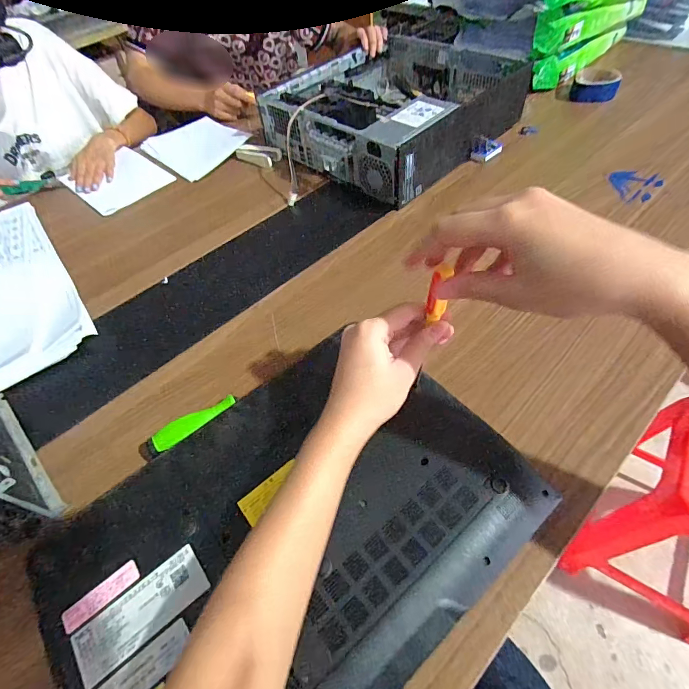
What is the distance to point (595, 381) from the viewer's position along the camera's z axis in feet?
1.38

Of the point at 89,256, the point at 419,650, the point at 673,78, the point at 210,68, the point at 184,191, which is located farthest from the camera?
the point at 210,68

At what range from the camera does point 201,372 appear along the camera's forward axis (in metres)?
0.47

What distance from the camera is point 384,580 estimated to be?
299 mm

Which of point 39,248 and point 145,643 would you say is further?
point 39,248

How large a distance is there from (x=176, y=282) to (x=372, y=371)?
41.6 cm

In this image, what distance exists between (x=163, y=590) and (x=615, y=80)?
1.11 meters

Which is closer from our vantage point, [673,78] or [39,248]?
[39,248]

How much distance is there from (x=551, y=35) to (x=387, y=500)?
0.94m

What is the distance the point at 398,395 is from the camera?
30.1 cm

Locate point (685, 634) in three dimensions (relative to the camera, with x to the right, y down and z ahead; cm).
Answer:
(70.6, 60.1, 82.1)

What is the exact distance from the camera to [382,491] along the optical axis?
0.34m

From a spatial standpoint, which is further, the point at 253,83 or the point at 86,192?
the point at 253,83

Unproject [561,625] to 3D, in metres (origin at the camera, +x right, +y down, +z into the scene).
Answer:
(0.485, 0.629, 0.886)

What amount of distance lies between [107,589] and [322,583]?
0.549ft

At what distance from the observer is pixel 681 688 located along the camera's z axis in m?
0.81

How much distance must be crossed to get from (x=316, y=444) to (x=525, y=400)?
0.25m

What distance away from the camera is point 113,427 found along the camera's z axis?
1.431 feet

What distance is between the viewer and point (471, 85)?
31.73 inches

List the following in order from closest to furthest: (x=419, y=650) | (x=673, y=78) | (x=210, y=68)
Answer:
(x=419, y=650)
(x=673, y=78)
(x=210, y=68)

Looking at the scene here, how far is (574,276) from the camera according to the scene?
206 mm

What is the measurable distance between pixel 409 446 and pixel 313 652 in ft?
0.55

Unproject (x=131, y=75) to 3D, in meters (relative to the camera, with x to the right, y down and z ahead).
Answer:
(-0.567, -0.716, 1.052)
